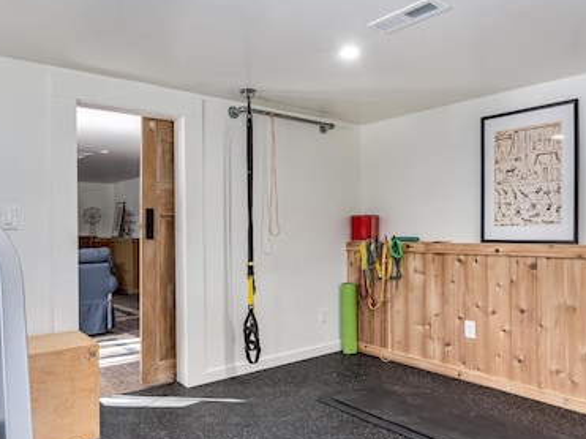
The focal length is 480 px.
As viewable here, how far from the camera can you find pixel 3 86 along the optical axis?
286cm

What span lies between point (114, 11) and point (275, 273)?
8.24 ft

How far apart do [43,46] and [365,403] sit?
2.97 meters

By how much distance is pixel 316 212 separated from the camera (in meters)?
4.51

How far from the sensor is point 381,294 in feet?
14.6

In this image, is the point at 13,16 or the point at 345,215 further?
the point at 345,215

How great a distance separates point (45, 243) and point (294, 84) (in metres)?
2.01

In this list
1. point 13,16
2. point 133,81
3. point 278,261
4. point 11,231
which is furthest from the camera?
point 278,261

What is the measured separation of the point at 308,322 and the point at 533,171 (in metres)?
2.23

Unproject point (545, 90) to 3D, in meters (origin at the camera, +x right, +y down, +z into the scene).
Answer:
(1.82, -0.93, 3.54)

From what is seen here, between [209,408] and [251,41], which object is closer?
[251,41]

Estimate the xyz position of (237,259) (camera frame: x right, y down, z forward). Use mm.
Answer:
(-459, 330, 3937)

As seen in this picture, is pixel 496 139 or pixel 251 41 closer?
pixel 251 41

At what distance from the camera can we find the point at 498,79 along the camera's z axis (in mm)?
3469

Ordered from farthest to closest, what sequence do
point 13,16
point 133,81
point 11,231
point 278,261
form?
point 278,261 > point 133,81 > point 11,231 > point 13,16

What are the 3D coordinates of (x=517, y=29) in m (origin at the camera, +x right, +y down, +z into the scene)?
(1.18, -1.01, 2.58)

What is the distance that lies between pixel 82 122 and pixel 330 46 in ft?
9.88

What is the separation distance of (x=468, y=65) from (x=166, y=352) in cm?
303

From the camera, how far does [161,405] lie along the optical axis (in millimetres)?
3253

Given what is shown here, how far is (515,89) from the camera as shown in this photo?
370 cm

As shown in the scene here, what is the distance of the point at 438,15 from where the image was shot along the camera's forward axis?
239 centimetres

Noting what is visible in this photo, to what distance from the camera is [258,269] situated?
4.08 m

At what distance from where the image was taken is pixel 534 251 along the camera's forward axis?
3.45 meters
